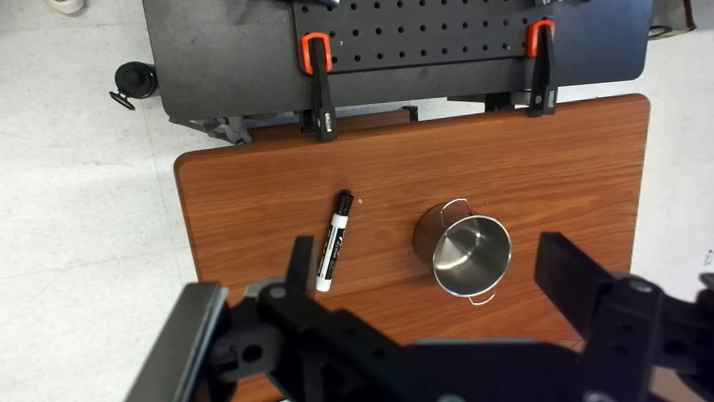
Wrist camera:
The depth of the spot at (138, 114) is 1099 mm.
Between the spot at (213, 291) and the spot at (148, 118), the nearer to the camera turns out to be the spot at (213, 291).
The depth at the spot at (131, 345) is 1270 mm.
